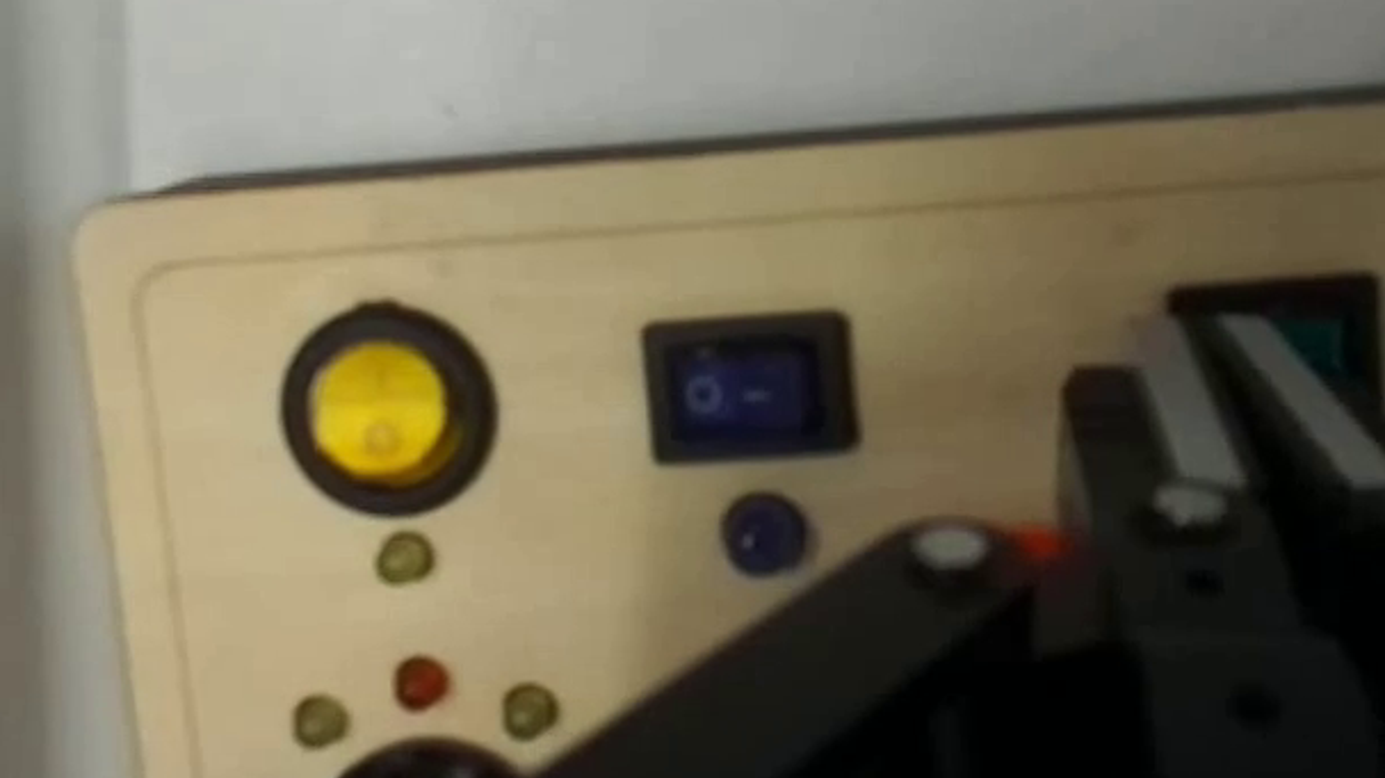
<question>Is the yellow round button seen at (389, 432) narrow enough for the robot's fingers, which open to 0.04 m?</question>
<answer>yep</answer>
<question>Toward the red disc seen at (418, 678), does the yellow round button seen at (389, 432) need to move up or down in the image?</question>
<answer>down</answer>
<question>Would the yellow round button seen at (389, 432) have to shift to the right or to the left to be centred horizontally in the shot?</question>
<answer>right</answer>
